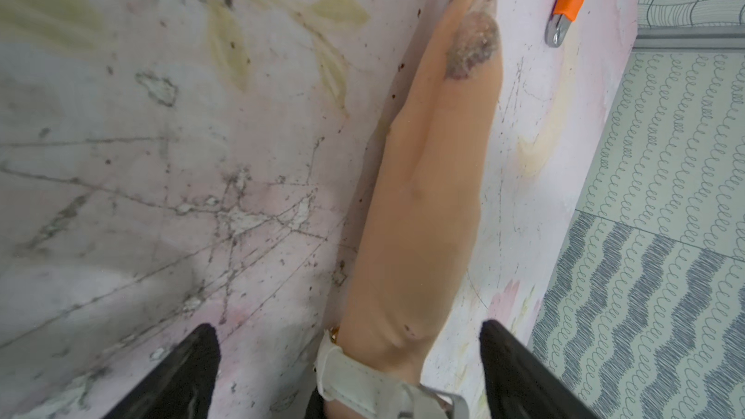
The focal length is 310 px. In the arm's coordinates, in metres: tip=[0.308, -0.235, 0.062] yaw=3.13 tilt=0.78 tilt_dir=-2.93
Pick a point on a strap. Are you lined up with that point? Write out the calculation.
Strap: pixel (408, 409)
Going straight down, the gripper lands at: (270, 271)
Offset right in the picture ≈ 0.015 m
Offset up in the picture ≈ -0.029 m
Picture right, in the arm's axes = (cos(yaw), sin(yaw)) = (cos(3.13), sin(3.13)) = (-1.000, 0.012)
Picture up, in the arm's axes = (-sin(yaw), cos(yaw)) = (-0.012, -1.000)
Move = offset right × picture right + offset up × picture up = 0.015 × (-1.000, 0.012) + (-0.029) × (-0.012, -1.000) = (-0.015, 0.029) m
Target = tip + move = (0.308, -0.235) + (-0.015, 0.029) = (0.293, -0.206) m
Length of the move = √((-0.015)² + 0.029²) = 0.033 m
Lined up (within 0.02 m)? 0.033 ≥ 0.02, so no
